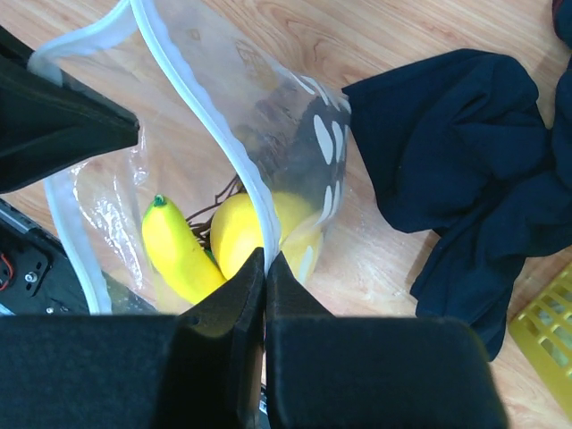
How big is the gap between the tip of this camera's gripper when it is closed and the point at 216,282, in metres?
0.087

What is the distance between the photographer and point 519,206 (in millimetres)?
300

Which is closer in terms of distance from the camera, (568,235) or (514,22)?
(568,235)

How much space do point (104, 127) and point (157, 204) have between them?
0.049 meters

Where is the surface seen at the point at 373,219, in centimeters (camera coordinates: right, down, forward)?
(9.9, 0.8, 38.3)

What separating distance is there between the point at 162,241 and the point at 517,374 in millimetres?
404

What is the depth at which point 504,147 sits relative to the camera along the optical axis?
0.313 meters

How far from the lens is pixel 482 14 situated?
13.48 inches

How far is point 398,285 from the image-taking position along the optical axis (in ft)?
1.268

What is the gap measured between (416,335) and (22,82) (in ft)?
0.560

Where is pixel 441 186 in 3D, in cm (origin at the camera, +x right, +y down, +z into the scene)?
(15.1, -2.5, 33.2)

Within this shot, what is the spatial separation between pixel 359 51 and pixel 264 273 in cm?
32.7

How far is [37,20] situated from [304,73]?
1.118ft

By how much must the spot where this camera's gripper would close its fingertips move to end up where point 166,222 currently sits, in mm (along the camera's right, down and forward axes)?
(-59, -14, 45)

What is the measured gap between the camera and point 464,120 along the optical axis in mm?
325

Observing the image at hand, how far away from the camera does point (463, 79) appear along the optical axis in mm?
313

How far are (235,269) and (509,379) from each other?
0.354m

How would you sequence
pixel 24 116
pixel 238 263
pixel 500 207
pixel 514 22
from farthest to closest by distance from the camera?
1. pixel 514 22
2. pixel 500 207
3. pixel 238 263
4. pixel 24 116

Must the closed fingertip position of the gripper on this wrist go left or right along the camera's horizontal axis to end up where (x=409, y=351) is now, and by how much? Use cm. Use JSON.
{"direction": "right", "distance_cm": 1.8}

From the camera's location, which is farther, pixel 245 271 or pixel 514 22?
pixel 514 22

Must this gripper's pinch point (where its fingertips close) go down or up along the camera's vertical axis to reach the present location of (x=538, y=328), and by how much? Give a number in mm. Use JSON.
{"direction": "down", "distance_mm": 89}

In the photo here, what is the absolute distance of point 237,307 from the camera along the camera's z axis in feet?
0.277

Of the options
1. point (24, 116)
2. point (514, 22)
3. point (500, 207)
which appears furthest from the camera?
point (514, 22)

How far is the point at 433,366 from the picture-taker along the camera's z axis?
30mm

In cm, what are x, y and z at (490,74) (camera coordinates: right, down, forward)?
(18.3, -12.2, 30.4)

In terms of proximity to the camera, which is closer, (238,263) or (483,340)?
(238,263)

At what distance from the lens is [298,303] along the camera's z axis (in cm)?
8.7
